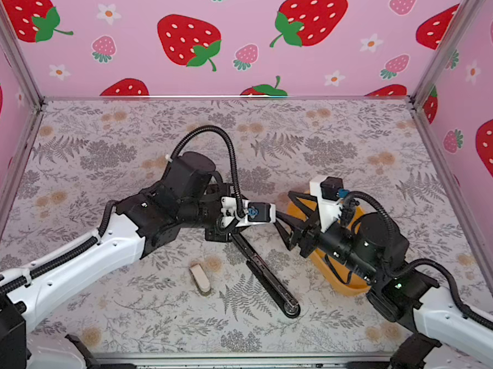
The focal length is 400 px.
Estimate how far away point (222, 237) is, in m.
0.677
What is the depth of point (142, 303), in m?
0.858
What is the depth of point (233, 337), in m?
0.816
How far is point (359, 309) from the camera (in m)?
0.849
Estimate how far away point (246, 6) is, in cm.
104.2
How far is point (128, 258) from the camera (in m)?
0.553
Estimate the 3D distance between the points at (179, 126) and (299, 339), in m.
0.632
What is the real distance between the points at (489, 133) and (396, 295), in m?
0.591
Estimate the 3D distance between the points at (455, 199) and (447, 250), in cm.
19.6
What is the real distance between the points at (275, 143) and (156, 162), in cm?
33.9
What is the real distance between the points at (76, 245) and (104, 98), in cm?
80.4
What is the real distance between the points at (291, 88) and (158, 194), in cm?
76.0
